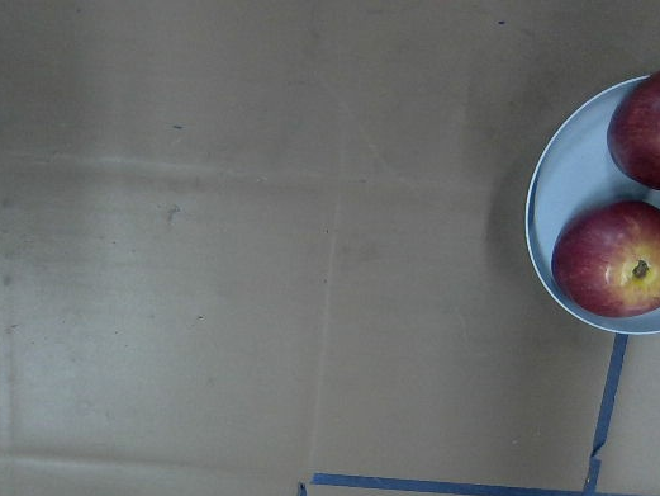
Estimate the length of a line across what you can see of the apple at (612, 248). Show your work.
Physical size ≈ 7.4 cm
Edge pixels: (599, 208), (634, 314)
Size in the image = √((634 - 599)² + (314 - 208)²) = 112 px
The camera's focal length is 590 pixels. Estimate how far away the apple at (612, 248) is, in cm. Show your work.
Distance from the camera = focal length × physical size / size in the image = 590 × 7.4 / 112 = 39.0 cm
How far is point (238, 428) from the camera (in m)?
0.475
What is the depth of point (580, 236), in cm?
39.4
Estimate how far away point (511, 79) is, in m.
0.418
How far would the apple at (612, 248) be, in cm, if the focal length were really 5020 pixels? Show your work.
Distance from the camera = focal length × physical size / size in the image = 5020 × 7.4 / 112 = 331.7 cm
